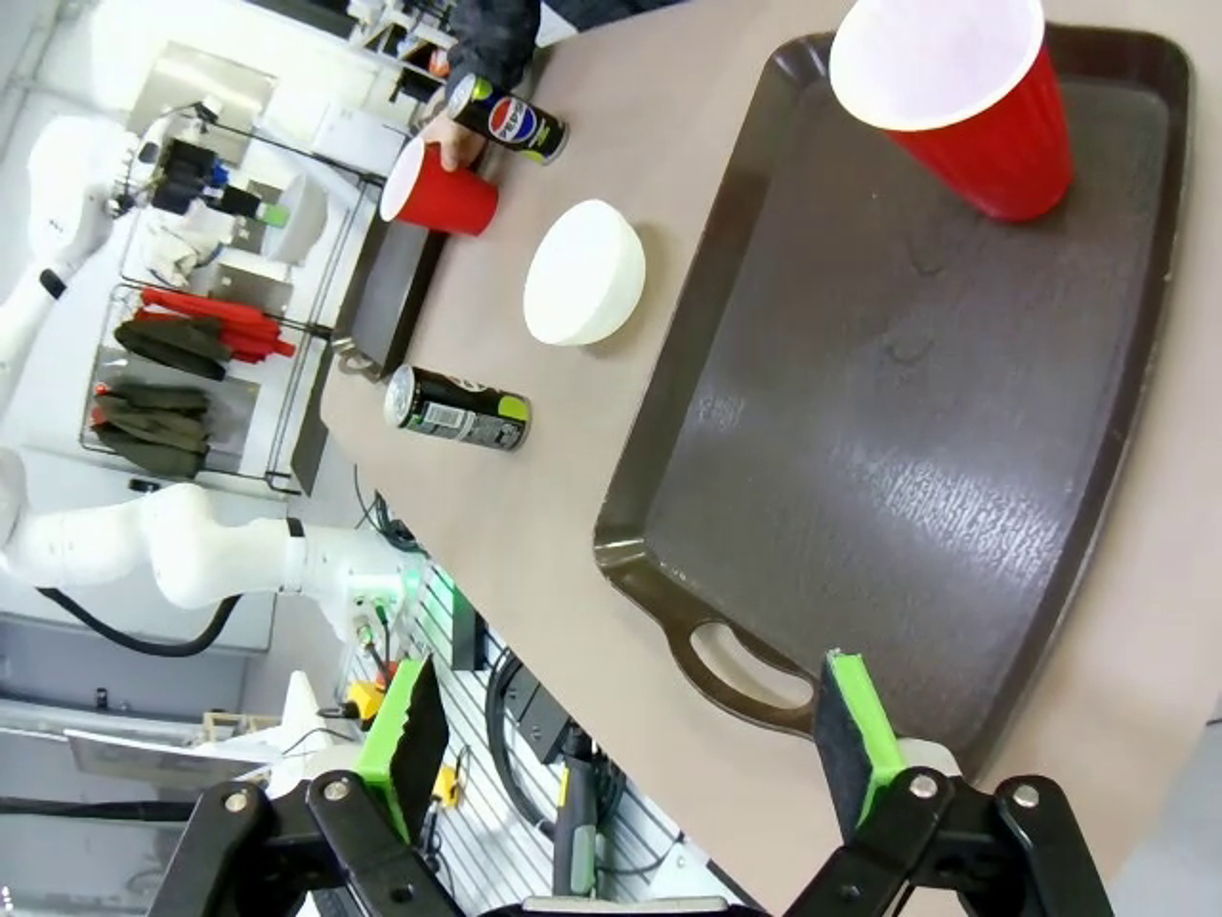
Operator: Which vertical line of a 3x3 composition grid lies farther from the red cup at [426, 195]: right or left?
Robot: right
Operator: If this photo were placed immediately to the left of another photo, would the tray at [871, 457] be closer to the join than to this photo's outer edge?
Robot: yes
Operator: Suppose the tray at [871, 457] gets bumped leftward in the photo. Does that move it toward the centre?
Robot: yes
